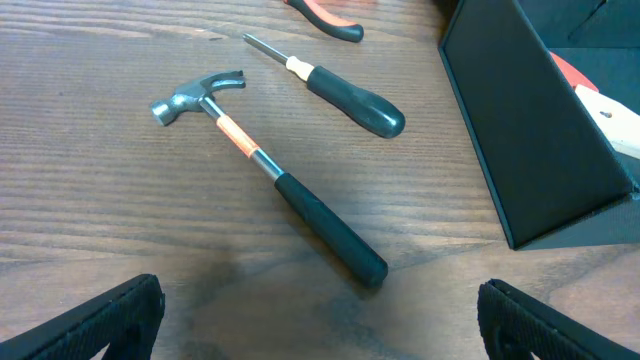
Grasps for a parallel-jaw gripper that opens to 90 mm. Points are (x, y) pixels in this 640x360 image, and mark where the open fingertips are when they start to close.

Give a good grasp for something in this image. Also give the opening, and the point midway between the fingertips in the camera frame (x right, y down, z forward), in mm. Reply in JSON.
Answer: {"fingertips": [[310, 121], [356, 72]], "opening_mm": 60, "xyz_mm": [9, -62, 236]}

